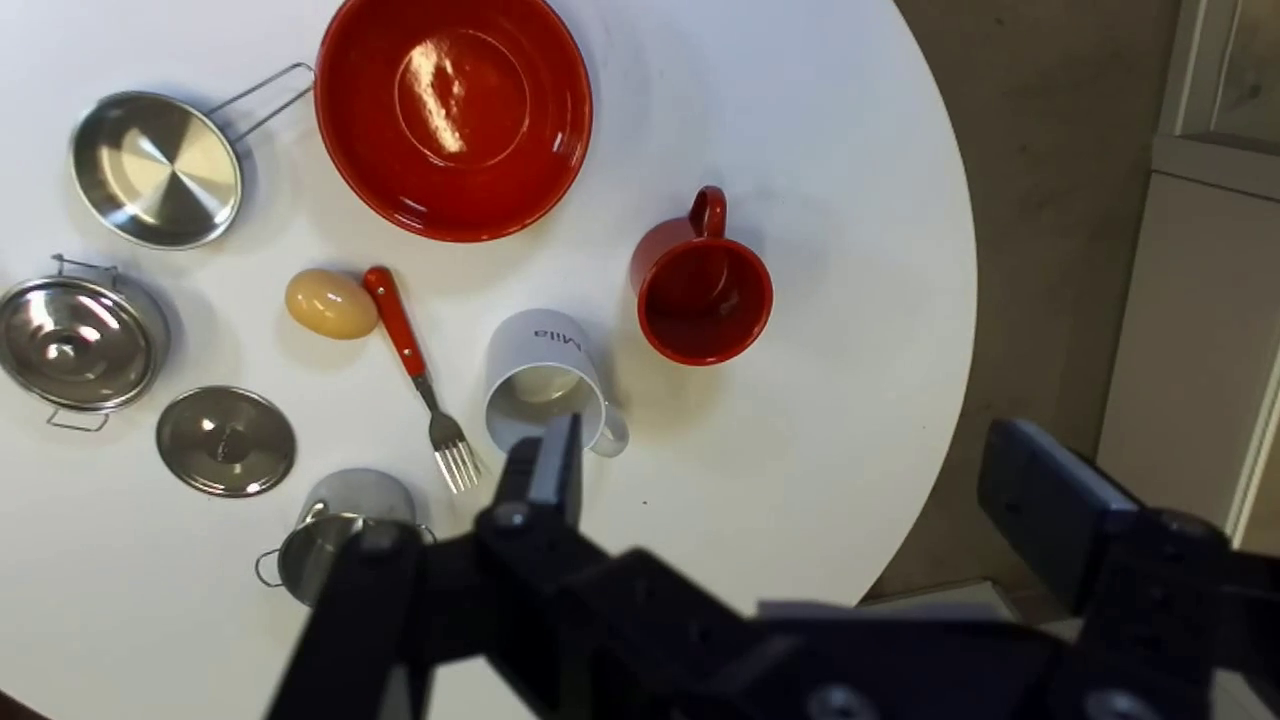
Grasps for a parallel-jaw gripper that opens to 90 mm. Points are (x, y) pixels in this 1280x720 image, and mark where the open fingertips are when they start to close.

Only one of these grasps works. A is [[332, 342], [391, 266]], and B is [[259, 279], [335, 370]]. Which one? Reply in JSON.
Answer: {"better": "A", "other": "slips"}

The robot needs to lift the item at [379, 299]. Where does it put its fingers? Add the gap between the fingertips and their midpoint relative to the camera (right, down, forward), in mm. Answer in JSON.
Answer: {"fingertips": [[320, 338], [379, 255]], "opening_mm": 77, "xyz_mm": [-206, -46, 517]}

